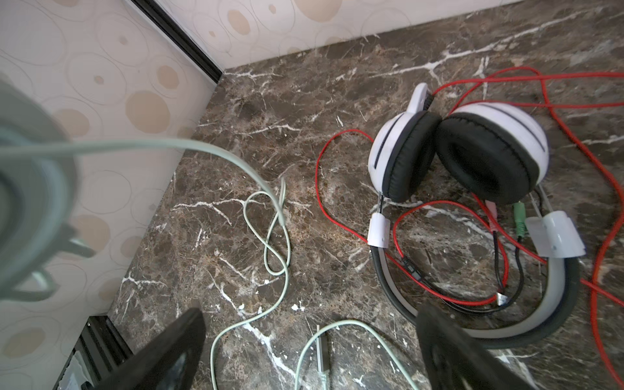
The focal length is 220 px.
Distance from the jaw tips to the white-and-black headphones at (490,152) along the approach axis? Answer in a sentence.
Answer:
The remaining forward travel before the fingers are even with the white-and-black headphones at (490,152) is 4.5in.
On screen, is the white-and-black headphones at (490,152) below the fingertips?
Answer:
No.
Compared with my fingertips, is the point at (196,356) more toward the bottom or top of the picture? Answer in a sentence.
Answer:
The point at (196,356) is closer to the bottom edge than the fingertips.
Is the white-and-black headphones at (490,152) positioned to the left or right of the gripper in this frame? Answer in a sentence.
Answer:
The side of the gripper that the white-and-black headphones at (490,152) is on is the right.
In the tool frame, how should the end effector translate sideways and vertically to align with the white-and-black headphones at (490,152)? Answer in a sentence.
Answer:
The in-plane displacement from the gripper axis to the white-and-black headphones at (490,152) amounts to 5.9in to the right and 1.3in up.
